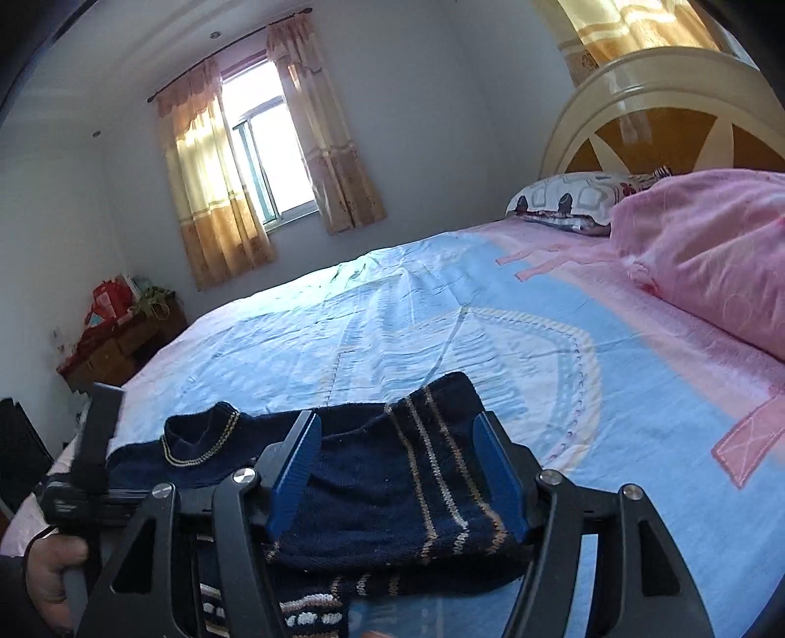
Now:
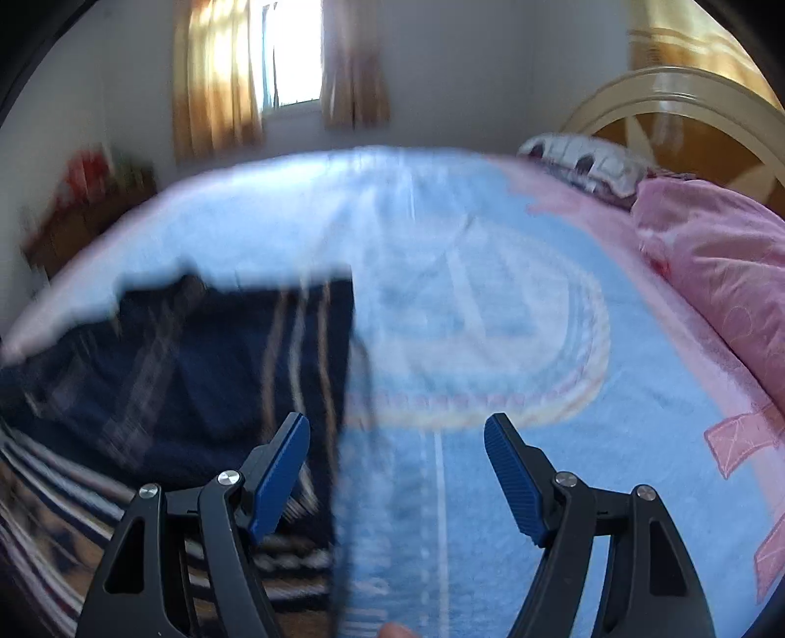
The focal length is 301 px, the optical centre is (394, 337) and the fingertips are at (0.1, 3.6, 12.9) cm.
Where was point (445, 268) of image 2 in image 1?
[443, 372]
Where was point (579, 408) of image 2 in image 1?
[567, 471]
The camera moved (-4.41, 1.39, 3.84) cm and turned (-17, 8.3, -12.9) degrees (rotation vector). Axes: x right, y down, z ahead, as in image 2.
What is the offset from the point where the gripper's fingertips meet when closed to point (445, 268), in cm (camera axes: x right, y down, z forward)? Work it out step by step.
In image 1: (443, 372)
Lens distortion: small
Without the rotation = (443, 372) rotated by (17, -8.3, 12.9) degrees = (400, 288)
Parallax in x = 400 − 445 = -45 px
Pixels from centre = 400 − 394 = 6 px
Depth = (focal length × move right − pixels from centre × move ahead) / parallax = (301 × (-4.41) − 6 × 3.84) / (-45) = (-1327.41 − 23.04) / (-45) = -1350.45 / (-45) = 30.0 cm
Right of the camera ≈ 5.2 cm
Down from the camera ≈ -7.1 cm
From the fingertips = (right, down, depth) − fingertips = (5.2, -7.1, 30.0) − (0.1, 3.6, 12.9) = (5.1, -10.7, 17.1) cm
Would the fingertips close on that exact spot? no
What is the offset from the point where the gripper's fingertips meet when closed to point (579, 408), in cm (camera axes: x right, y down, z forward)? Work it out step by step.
In image 1: (567, 471)
Lens distortion: large, but it has little effect on this depth
Without the rotation = (567, 471) rotated by (17, -8.3, 12.9) degrees = (481, 395)
Parallax in x = 481 − 579 = -98 px
Pixels from centre = 481 − 394 = 87 px
Depth = (focal length × move right − pixels from centre × move ahead) / parallax = (301 × (-4.41) − 87 × 3.84) / (-98) = (-1327.41 − 334.08) / (-98) = -1661.49 / (-98) = 17.0 cm
Right of the camera ≈ 12.4 cm
Down from the camera ≈ 4.7 cm
From the fingertips = (right, down, depth) − fingertips = (12.4, 4.7, 17.0) − (0.1, 3.6, 12.9) = (12.3, 1.1, 4.1) cm
Would the fingertips close on that exact spot? no
